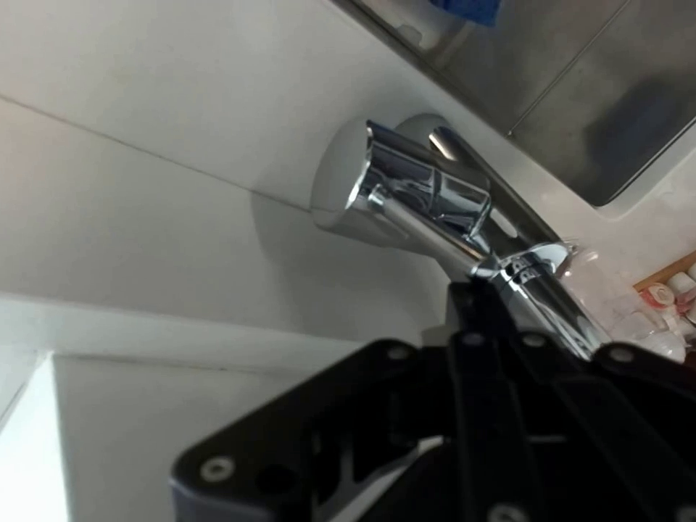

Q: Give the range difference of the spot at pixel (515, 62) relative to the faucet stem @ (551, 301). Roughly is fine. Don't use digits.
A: Thirty centimetres.
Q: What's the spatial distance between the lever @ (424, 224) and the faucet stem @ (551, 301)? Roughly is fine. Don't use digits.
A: Seven centimetres.
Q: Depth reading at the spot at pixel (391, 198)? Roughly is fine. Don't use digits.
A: Twenty centimetres.
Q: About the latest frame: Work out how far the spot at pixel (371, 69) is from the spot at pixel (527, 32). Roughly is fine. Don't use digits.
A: Thirty-two centimetres.
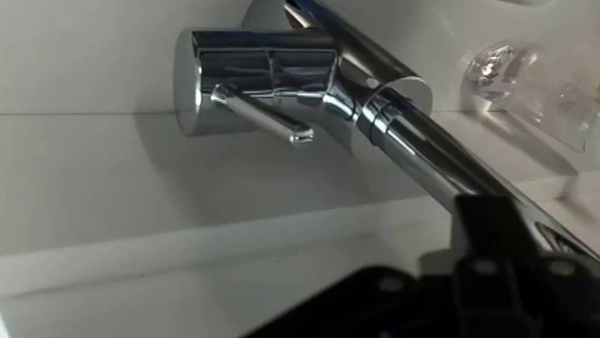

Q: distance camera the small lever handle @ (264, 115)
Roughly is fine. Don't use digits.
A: Twenty-seven centimetres.
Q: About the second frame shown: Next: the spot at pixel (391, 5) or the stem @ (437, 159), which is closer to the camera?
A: The stem @ (437, 159).
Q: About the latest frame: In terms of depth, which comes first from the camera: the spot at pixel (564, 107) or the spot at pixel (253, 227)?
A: The spot at pixel (253, 227).
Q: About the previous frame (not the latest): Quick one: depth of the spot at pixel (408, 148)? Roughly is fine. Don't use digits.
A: Twenty-one centimetres.
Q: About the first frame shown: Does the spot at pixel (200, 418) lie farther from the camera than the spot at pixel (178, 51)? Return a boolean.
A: False
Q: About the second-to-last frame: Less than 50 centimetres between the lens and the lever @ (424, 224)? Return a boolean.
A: True
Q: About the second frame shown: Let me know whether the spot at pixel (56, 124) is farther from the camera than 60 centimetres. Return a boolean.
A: False
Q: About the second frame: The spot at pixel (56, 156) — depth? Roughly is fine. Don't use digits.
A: Thirty-two centimetres.
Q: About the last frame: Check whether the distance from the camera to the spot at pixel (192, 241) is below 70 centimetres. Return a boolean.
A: True
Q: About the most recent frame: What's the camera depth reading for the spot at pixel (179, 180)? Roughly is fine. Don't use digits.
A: Thirty-four centimetres.
